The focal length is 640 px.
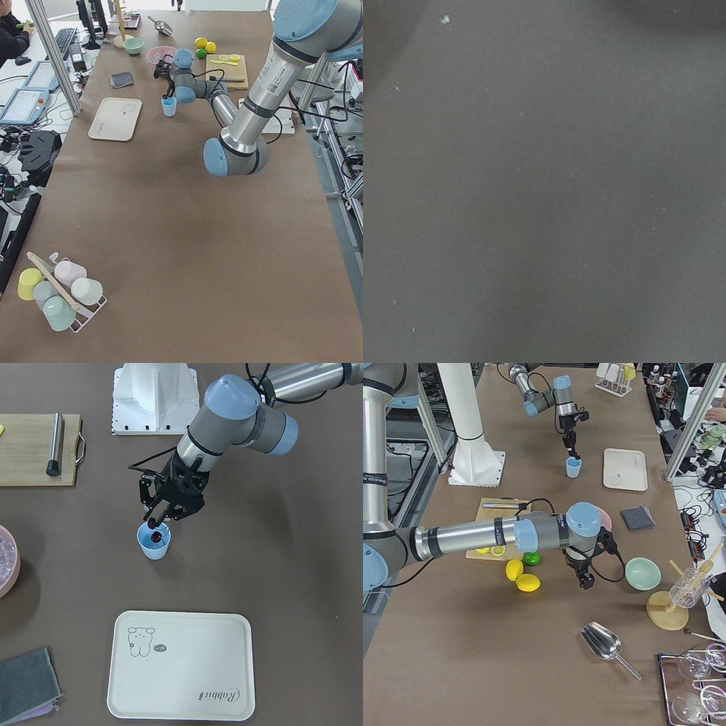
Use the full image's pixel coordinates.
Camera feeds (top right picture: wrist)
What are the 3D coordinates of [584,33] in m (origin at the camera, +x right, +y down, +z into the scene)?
(0.024, -0.086, 0.378)

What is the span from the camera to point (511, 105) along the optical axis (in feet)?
1.242

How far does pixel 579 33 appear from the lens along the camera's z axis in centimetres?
37.8

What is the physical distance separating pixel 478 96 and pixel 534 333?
141mm

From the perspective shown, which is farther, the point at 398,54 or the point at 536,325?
the point at 398,54

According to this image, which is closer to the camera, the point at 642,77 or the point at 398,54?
the point at 642,77

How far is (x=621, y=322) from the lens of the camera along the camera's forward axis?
353 millimetres

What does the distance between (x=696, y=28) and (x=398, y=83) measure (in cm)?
17.7

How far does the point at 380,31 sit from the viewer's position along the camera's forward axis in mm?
397

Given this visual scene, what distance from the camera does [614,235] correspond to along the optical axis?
1.179 feet

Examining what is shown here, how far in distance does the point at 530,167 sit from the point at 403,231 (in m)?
0.082

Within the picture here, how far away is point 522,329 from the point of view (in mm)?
361

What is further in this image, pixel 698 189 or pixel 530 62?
pixel 530 62

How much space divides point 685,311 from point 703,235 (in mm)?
44

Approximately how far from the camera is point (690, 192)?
1.167ft

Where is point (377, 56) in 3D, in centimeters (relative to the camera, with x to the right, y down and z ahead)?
(-9.8, -7.4, 39.5)

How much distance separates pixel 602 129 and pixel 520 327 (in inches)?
4.83

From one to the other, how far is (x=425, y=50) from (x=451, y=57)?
1.6 cm

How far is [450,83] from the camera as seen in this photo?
1.266 ft

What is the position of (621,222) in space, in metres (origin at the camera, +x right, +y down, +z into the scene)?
(0.044, 0.023, 0.360)

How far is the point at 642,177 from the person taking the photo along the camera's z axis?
36.1cm
